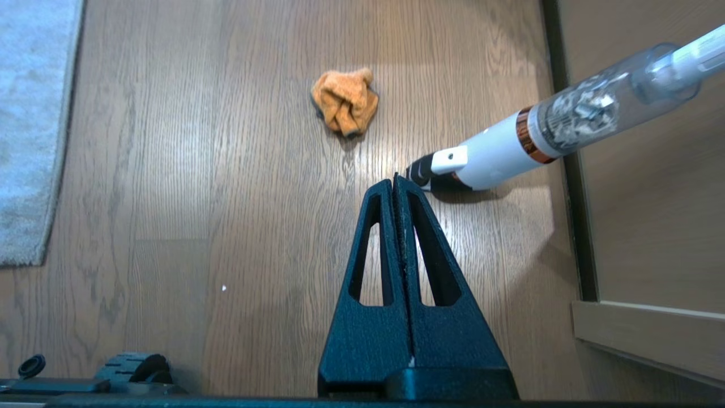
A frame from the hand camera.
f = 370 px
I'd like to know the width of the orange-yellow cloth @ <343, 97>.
10.5 cm
